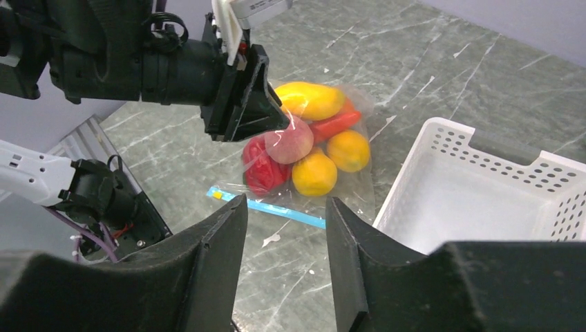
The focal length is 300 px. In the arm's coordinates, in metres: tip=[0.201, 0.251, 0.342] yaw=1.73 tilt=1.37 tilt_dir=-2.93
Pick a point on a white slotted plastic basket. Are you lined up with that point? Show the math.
White slotted plastic basket: at (483, 188)
Spot straight below the gripper: (345, 285)
Error right in the image ≈ 0.218 m
Error up in the image ≈ 0.132 m
Image right, in the arm's axes = (cos(yaw), sin(yaw)) = (cos(1.73), sin(1.73)) = (-0.159, 0.987)
Image up, in the arm's axes = (-sin(yaw), cos(yaw)) = (-0.987, -0.159)
Move = error right * image right + error up * image up = 0.218 * (-0.159, 0.987) + 0.132 * (-0.987, -0.159) = (-0.165, 0.194) m
Goal = tip + move = (0.201, 0.251) + (-0.165, 0.194) = (0.036, 0.445) m
Distance to move = sqrt((-0.165)^2 + 0.194^2) = 0.255 m
Lined up (within 0.02 m)? 0.255 >= 0.02, so no
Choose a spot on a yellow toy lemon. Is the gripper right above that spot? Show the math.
Yellow toy lemon: at (314, 173)
Spot straight below the gripper: (345, 285)
Error right in the image ≈ -0.031 m
Error up in the image ≈ 0.148 m
Image right, in the arm's axes = (cos(yaw), sin(yaw)) = (cos(1.73), sin(1.73)) = (-0.159, 0.987)
Image up, in the arm's axes = (-sin(yaw), cos(yaw)) = (-0.987, -0.159)
Move = error right * image right + error up * image up = -0.031 * (-0.159, 0.987) + 0.148 * (-0.987, -0.159) = (-0.141, -0.054) m
Goal = tip + move = (0.201, 0.251) + (-0.141, -0.054) = (0.060, 0.197) m
Distance to move = sqrt((-0.141)^2 + (-0.054)^2) = 0.151 m
Lined up (within 0.02 m)? 0.151 >= 0.02, so no
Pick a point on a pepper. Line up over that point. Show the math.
Pepper: at (267, 173)
Spot straight below the gripper: (345, 285)
Error right in the image ≈ -0.103 m
Error up in the image ≈ 0.154 m
Image right, in the arm's axes = (cos(yaw), sin(yaw)) = (cos(1.73), sin(1.73)) = (-0.159, 0.987)
Image up, in the arm's axes = (-sin(yaw), cos(yaw)) = (-0.987, -0.159)
Move = error right * image right + error up * image up = -0.103 * (-0.159, 0.987) + 0.154 * (-0.987, -0.159) = (-0.136, -0.126) m
Goal = tip + move = (0.201, 0.251) + (-0.136, -0.126) = (0.065, 0.125) m
Distance to move = sqrt((-0.136)^2 + (-0.126)^2) = 0.185 m
Lined up before moving (within 0.02 m)? 0.185 >= 0.02, so no
